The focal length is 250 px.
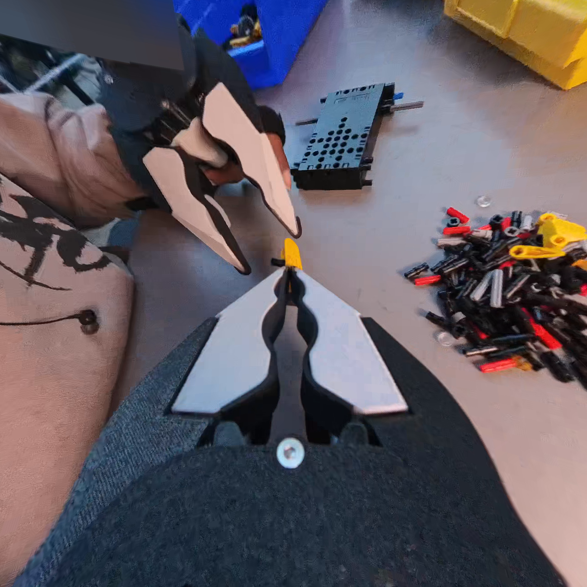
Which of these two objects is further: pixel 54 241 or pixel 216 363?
pixel 54 241

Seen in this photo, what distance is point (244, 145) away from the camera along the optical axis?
6.03 inches

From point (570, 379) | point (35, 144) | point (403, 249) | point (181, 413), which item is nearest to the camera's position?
point (181, 413)

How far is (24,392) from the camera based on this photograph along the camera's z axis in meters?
0.170

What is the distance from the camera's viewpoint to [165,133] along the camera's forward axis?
16.6 centimetres

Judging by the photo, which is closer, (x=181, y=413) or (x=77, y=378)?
(x=181, y=413)

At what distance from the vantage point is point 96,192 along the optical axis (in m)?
0.298

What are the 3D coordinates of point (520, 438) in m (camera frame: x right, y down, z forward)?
(0.113, 0.072, 0.123)

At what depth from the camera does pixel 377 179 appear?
220 millimetres

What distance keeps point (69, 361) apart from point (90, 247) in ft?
0.386

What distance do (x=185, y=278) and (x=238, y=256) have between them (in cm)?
11.7

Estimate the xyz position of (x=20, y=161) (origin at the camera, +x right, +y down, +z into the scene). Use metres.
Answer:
(-0.284, -0.137, 0.256)

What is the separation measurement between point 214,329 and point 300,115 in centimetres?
31.4

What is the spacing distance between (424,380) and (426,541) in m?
0.038

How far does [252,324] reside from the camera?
92 mm

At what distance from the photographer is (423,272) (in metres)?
0.172

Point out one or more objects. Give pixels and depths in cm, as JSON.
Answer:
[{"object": "blue bin", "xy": [270, 38], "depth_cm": 29.3}, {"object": "black perforated block", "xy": [339, 139], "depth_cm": 22.1}]

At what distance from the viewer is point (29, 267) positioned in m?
0.201
